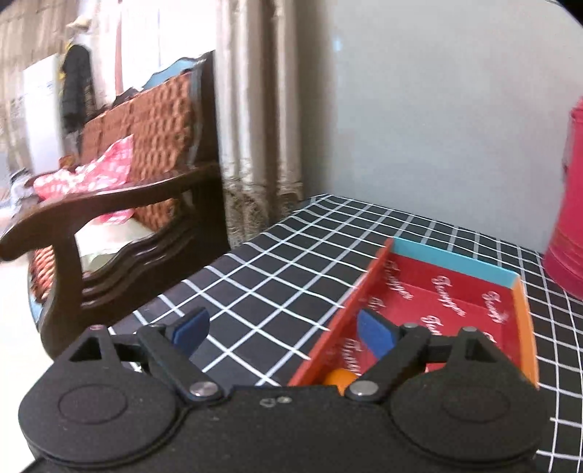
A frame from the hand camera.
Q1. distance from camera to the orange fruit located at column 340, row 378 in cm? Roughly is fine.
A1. 17 centimeters

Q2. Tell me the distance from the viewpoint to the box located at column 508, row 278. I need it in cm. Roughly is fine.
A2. 22 centimeters

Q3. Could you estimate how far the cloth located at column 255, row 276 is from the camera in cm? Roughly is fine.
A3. 33 centimeters

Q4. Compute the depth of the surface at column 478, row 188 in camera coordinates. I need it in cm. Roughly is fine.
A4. 40 centimeters

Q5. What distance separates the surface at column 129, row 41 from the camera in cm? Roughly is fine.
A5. 104 centimeters

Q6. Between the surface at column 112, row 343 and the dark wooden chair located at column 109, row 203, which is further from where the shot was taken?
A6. The dark wooden chair located at column 109, row 203

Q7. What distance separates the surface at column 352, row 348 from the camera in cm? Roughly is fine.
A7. 22 centimeters

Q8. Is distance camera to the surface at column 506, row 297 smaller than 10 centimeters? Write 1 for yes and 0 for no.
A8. 0

